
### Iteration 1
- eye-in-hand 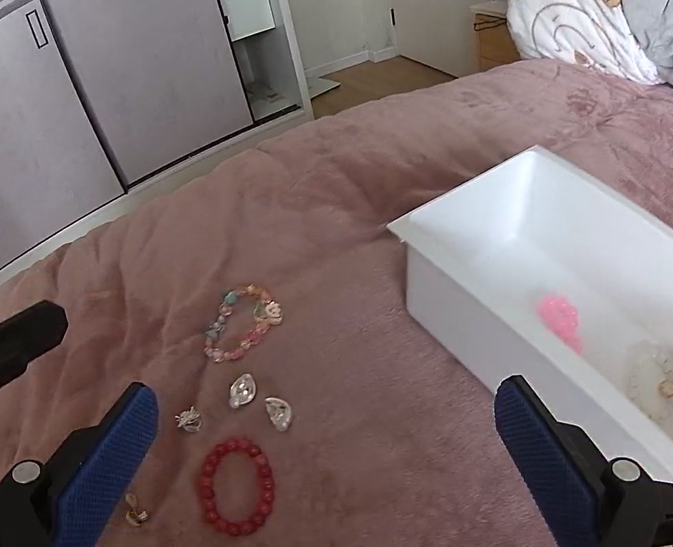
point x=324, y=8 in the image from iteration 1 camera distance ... 1.99 m

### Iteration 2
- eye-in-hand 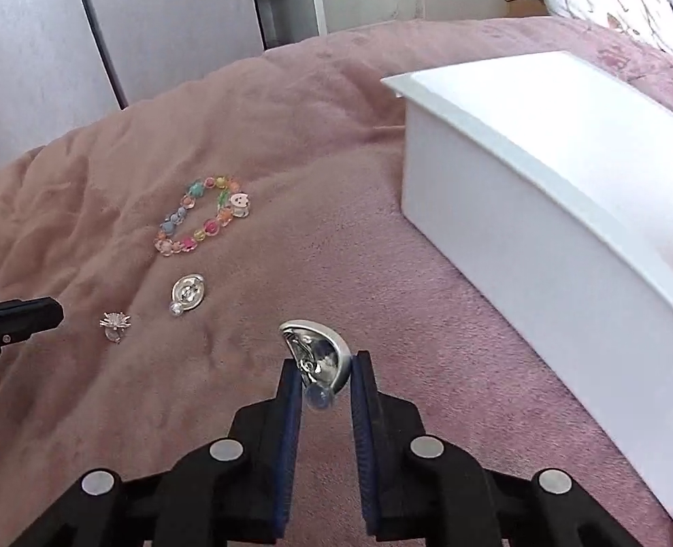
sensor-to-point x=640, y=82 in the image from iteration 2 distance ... 0.42 m

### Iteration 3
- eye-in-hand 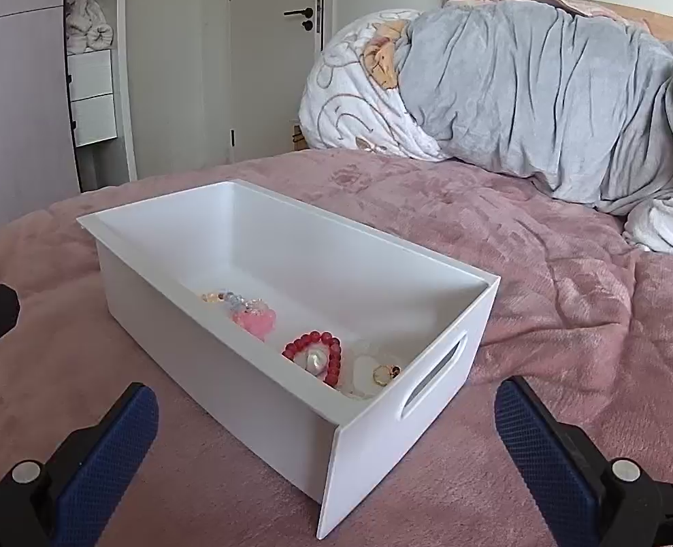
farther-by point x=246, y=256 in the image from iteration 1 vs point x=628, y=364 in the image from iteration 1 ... 0.12 m
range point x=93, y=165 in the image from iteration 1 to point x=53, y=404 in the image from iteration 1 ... 1.33 m
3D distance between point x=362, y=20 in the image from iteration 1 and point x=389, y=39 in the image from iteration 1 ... 0.21 m
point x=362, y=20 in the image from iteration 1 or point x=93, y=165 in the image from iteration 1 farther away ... Point x=362, y=20 in the image from iteration 1
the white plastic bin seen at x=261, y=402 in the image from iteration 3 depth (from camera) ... 0.20 m
